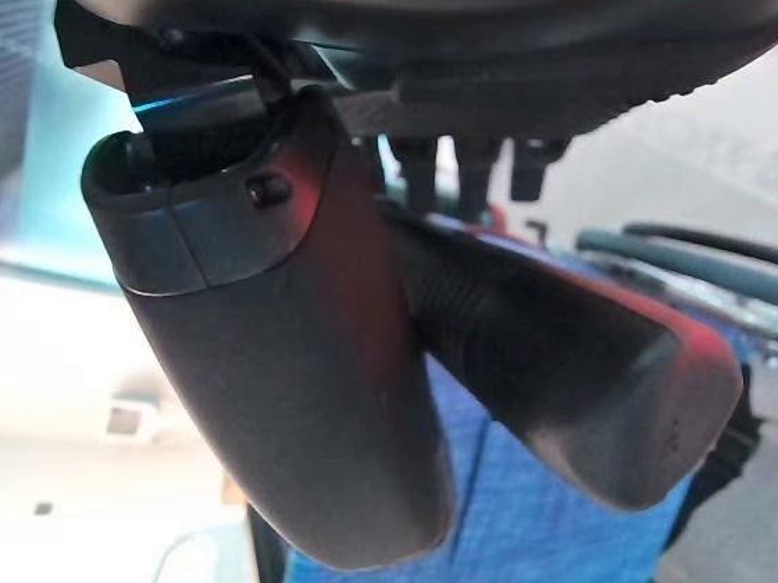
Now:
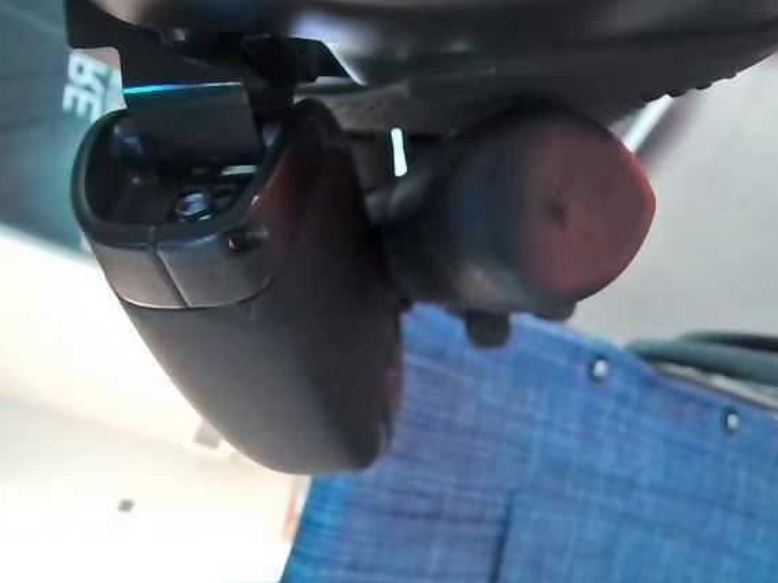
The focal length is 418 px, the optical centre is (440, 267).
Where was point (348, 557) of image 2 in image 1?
hidden
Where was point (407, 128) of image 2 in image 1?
on the gripper
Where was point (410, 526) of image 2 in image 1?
hidden
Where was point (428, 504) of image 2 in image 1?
hidden
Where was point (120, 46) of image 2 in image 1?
on the gripper
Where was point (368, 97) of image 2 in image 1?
on the gripper
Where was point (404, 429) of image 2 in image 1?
hidden
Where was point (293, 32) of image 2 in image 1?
on the gripper
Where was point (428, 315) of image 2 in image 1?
hidden
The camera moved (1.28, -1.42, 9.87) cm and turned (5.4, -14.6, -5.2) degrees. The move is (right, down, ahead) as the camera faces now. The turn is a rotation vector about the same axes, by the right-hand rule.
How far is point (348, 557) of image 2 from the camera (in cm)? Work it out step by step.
Same point in image 1: hidden, so can't triangulate
Depth by eye ≈ 16.5 cm
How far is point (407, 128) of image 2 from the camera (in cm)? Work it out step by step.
Same point in image 1: it moves with the camera, so can't triangulate
Depth by eye ≈ 8.1 cm
